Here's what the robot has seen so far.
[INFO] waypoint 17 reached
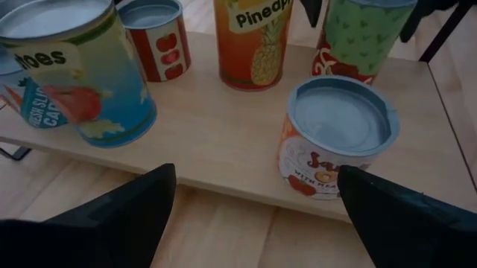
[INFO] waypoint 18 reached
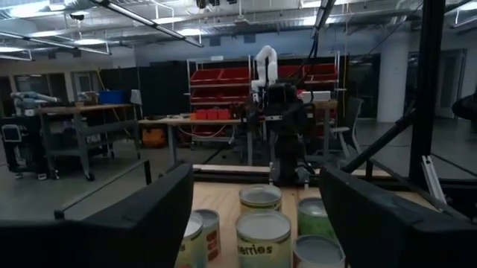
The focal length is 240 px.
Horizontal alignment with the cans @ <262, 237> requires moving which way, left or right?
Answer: right
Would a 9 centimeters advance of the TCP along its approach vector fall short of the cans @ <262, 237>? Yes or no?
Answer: yes
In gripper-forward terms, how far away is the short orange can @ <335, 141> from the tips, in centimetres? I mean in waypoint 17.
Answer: 3.5 centimeters
